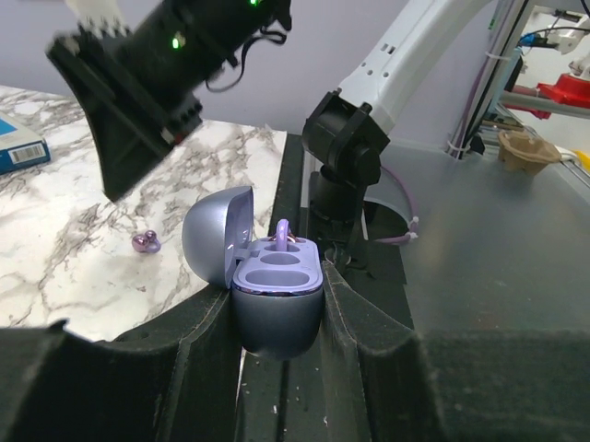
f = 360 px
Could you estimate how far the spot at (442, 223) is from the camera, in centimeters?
50.6 cm
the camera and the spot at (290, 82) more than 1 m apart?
nope
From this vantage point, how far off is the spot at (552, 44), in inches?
41.0 in
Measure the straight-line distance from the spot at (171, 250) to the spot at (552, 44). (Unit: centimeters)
123.0 cm
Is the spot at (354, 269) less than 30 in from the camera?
yep
